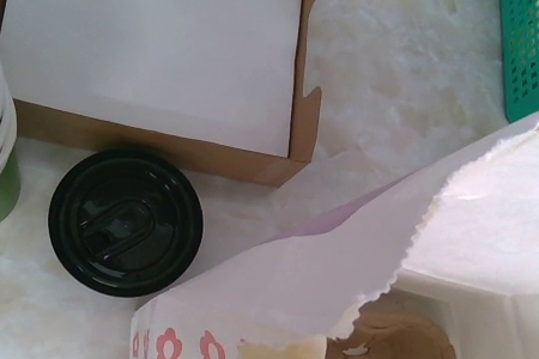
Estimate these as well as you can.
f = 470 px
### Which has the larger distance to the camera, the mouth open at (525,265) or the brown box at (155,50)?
The brown box.

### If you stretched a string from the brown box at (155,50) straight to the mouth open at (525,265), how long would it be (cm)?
27.5 centimeters.

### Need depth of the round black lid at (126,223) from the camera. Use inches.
11.7 inches.

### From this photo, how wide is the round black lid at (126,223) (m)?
0.089 meters.

